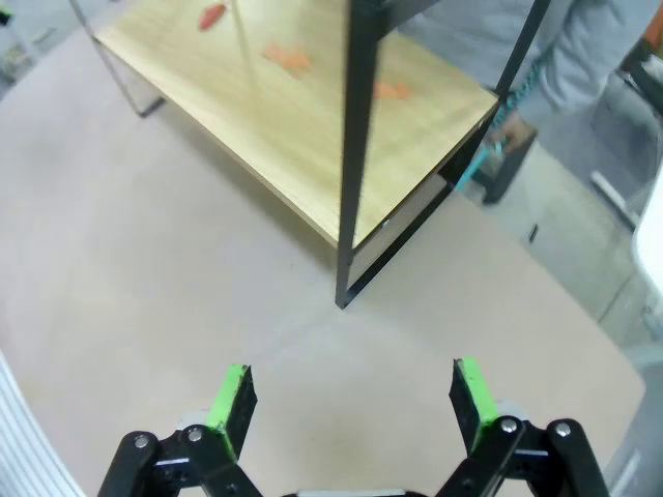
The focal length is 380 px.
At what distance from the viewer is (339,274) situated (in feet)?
0.931

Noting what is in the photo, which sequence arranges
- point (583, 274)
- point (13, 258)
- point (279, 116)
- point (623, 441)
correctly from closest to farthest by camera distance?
point (279, 116) → point (623, 441) → point (13, 258) → point (583, 274)

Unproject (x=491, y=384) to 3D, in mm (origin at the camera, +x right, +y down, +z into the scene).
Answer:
(176, 140, 368)

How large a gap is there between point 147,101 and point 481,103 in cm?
46.6

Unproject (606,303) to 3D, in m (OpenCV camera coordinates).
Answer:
(1.160, 0.198, 1.265)

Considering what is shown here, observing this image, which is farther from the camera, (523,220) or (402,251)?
(523,220)

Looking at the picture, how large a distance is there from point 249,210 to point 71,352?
288 mm

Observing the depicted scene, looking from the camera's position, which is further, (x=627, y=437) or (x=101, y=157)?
(x=101, y=157)

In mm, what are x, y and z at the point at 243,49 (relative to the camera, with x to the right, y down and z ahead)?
(-81, -194, 308)

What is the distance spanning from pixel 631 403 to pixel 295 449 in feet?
1.423

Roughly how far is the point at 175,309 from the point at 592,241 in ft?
5.368

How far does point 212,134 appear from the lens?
10.97 inches

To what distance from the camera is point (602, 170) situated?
148.5 cm

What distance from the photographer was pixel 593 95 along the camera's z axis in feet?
1.419

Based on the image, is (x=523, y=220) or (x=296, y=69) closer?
(x=296, y=69)

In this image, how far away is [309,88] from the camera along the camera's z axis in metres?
0.290

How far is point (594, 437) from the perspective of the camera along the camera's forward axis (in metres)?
0.341

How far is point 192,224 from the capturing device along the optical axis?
0.426 m

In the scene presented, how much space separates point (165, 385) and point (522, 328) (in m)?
0.407

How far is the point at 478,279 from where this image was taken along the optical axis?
405 mm

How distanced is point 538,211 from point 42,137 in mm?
1636

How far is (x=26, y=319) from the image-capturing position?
384 millimetres

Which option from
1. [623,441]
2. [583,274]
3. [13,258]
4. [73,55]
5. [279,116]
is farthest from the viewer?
[583,274]
